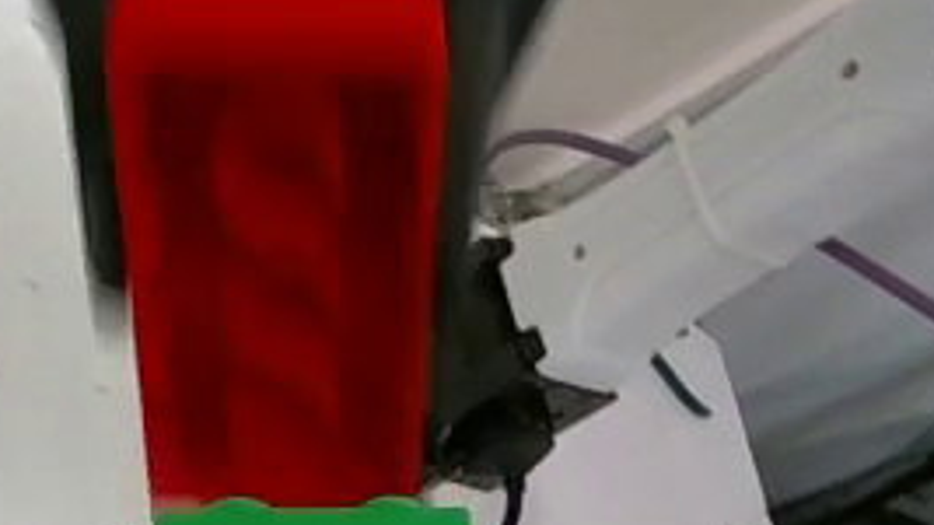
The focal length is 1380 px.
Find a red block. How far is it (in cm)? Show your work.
Location: (274, 103)
Endpoints: (127, 234), (435, 234)
Apparent size = 435 − 127 = 308 px
Real size ≈ 3.2 cm
Distance = focal length × real size ÷ apparent size = 1380 × 3.2 ÷ 308 = 14.3 cm
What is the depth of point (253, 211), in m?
0.14
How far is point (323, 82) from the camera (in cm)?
13.1
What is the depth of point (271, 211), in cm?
14.1
